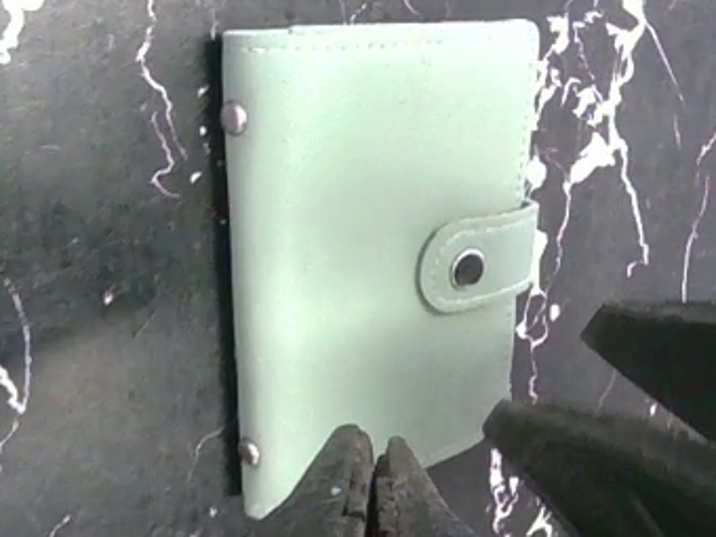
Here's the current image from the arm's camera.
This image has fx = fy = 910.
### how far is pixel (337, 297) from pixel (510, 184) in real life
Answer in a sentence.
The vector from pixel (510, 184) to pixel (337, 297) has a length of 5.3 centimetres.

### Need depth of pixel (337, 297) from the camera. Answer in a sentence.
Relative to the camera, pixel (337, 297) sits at a depth of 19.3 centimetres.

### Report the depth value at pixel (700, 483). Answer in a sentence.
Seen from the camera, pixel (700, 483) lies at a depth of 15.1 centimetres.

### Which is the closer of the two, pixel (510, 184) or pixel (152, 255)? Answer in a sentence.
Of pixel (510, 184) and pixel (152, 255), the camera is closer to pixel (152, 255).

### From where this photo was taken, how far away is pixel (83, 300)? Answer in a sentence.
Looking through the camera, pixel (83, 300) is about 17.6 centimetres away.

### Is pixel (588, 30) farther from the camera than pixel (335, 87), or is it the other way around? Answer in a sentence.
Of pixel (588, 30) and pixel (335, 87), the more distant from the viewpoint is pixel (588, 30).

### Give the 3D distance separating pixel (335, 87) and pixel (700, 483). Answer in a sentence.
Pixel (335, 87) and pixel (700, 483) are 9.9 centimetres apart.

